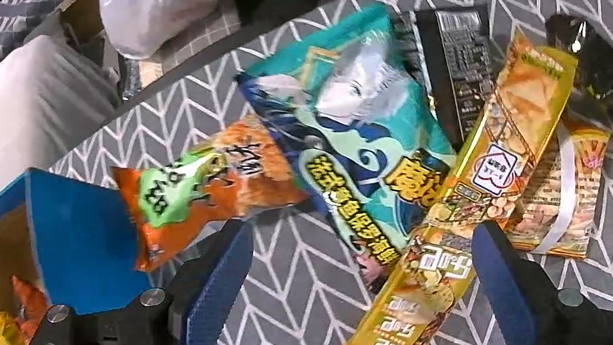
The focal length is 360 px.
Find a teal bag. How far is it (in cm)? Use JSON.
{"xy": [356, 133], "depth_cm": 20.3}
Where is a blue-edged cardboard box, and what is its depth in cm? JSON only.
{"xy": [63, 237], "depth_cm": 16.2}
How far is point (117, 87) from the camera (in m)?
1.10
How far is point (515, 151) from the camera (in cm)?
17.1
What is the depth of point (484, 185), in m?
0.17
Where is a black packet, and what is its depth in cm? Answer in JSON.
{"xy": [455, 67], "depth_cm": 22.2}
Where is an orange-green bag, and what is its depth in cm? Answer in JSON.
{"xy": [203, 191], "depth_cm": 20.0}
